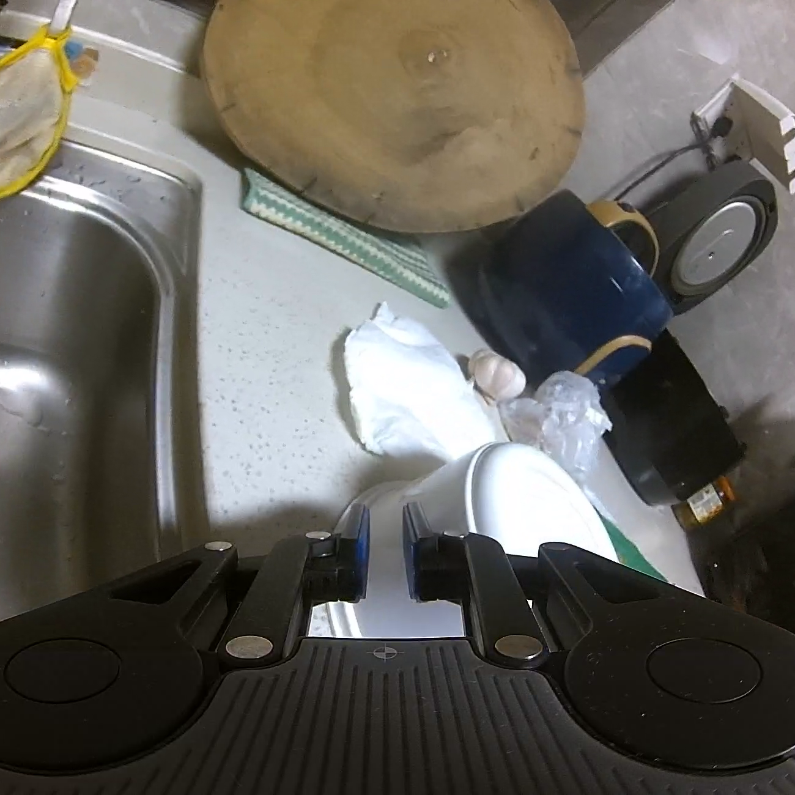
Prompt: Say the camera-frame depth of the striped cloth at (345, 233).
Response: 37.8 cm

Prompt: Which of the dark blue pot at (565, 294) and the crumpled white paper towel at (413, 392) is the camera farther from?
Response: the dark blue pot

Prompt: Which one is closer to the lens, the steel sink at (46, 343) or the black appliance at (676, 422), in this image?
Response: the steel sink

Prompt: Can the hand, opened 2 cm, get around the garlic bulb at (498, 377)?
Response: no

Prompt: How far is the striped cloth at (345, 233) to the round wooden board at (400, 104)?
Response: 13.1 cm

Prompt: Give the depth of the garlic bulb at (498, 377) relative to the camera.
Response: 36.6 cm

